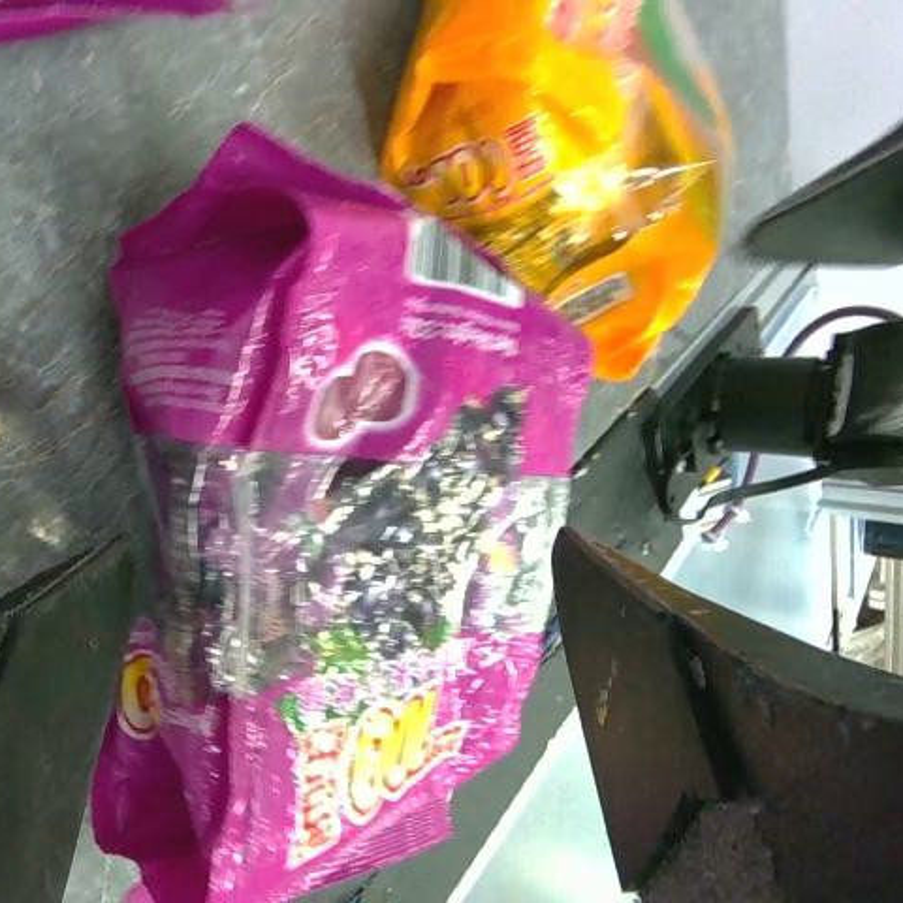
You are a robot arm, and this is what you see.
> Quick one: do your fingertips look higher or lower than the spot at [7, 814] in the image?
Higher
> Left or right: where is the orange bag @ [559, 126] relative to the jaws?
Right
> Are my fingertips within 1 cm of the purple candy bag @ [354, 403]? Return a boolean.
False
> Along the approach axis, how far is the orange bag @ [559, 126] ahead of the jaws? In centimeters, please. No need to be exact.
Roughly 13 cm
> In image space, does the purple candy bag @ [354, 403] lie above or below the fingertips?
Above
